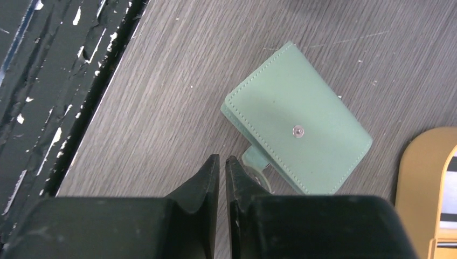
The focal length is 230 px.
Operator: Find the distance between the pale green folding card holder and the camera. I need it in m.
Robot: 0.164 m
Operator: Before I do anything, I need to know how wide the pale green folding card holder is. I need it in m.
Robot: 0.101 m
